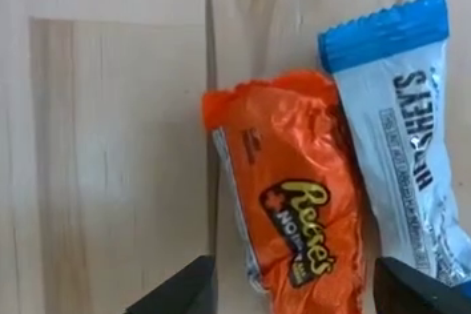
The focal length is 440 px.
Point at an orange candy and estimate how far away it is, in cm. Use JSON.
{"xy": [276, 117], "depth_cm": 10.5}
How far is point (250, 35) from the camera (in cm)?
11.7
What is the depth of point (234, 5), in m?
0.115
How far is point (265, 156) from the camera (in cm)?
10.5
